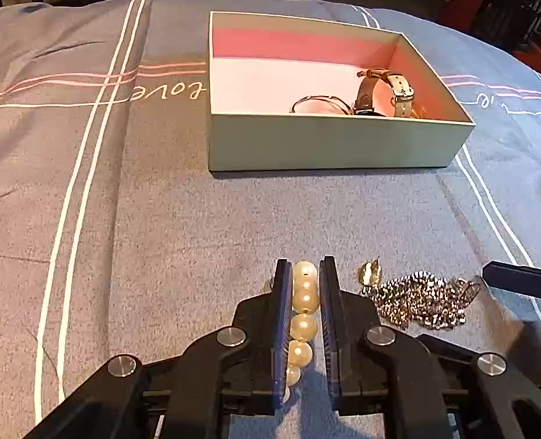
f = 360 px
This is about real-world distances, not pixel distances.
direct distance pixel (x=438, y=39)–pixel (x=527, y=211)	312 mm
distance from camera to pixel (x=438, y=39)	430 mm
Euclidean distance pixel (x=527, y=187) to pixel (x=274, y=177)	241 mm
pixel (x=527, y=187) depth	274 mm
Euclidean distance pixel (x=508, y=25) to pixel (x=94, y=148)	2415 mm
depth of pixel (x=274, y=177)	241 mm
